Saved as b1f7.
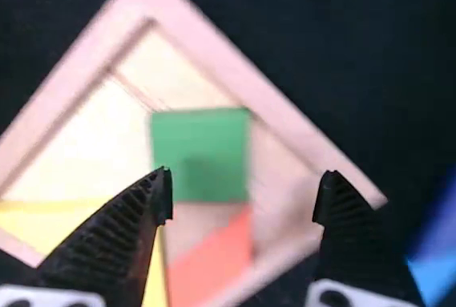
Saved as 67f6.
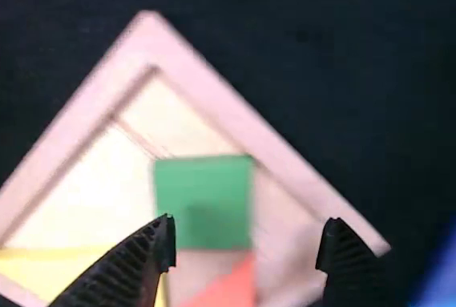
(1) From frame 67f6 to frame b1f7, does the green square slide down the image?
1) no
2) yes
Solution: 1
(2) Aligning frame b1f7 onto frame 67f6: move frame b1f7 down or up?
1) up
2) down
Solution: 2
